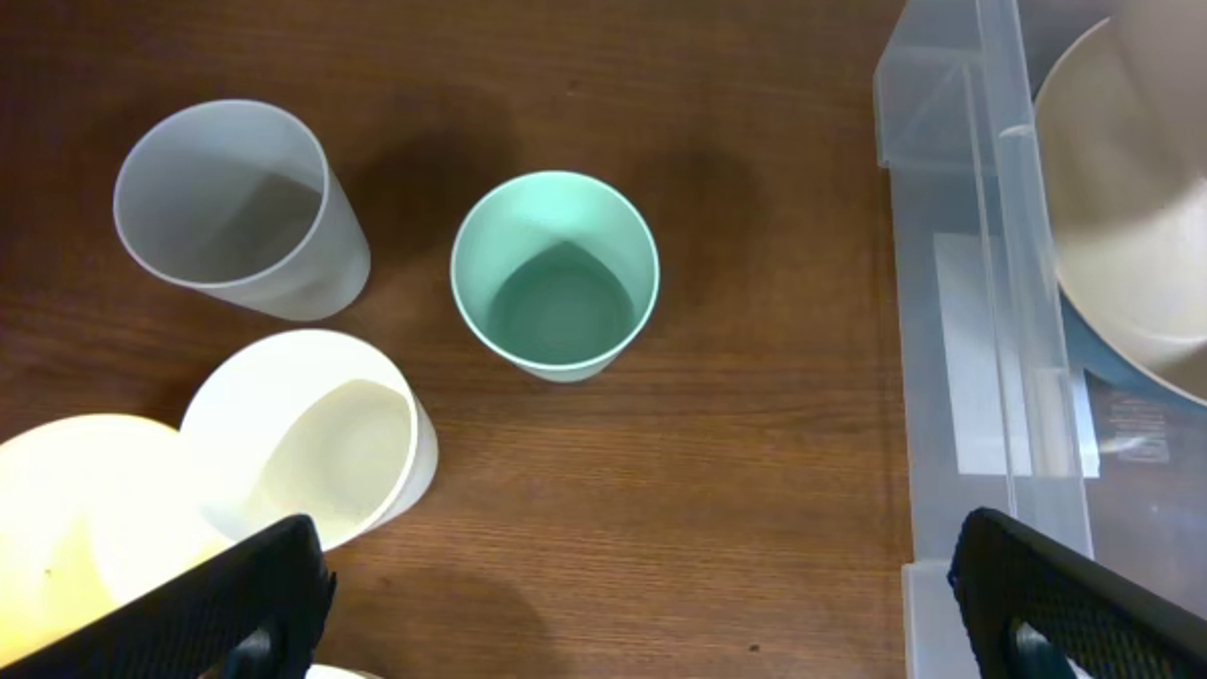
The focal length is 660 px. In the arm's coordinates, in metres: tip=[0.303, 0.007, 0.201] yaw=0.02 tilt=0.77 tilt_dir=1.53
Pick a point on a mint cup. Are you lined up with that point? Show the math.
Mint cup: pixel (553, 250)
Spot straight below the gripper: (616, 535)
Gap right in the picture ~ -0.032 m
Gap up in the picture ~ 0.128 m
Picture right, in the arm's axes = (cos(yaw), sin(yaw)) = (cos(0.02), sin(0.02)) = (1.000, 0.020)
Picture up, in the arm's axes = (-sin(yaw), cos(yaw)) = (-0.020, 1.000)
Move = gap right * picture right + gap up * picture up = -0.032 * (1.000, 0.020) + 0.128 * (-0.020, 1.000) = (-0.035, 0.127) m
New position = tip + move = (0.303, 0.007) + (-0.035, 0.127) = (0.268, 0.134) m
Length of the move = sqrt((-0.035)**2 + 0.127**2) = 0.132 m
Lined up (within 0.02 m)? 0.132 >= 0.02, so no
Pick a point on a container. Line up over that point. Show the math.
Container: pixel (1054, 438)
Spot straight below the gripper: (616, 535)
Gap right in the picture ~ 0.127 m
Gap up in the picture ~ 0.028 m
Picture right, in the arm's axes = (cos(yaw), sin(yaw)) = (cos(0.02), sin(0.02)) = (1.000, 0.020)
Picture up, in the arm's axes = (-sin(yaw), cos(yaw)) = (-0.020, 1.000)
Move = gap right * picture right + gap up * picture up = 0.127 * (1.000, 0.020) + 0.028 * (-0.020, 1.000) = (0.126, 0.031) m
New position = tip + move = (0.303, 0.007) + (0.126, 0.031) = (0.429, 0.038) m
Length of the move = sqrt(0.126**2 + 0.031**2) = 0.130 m
Lined up already (within 0.02 m)? 0.130 >= 0.02, so no
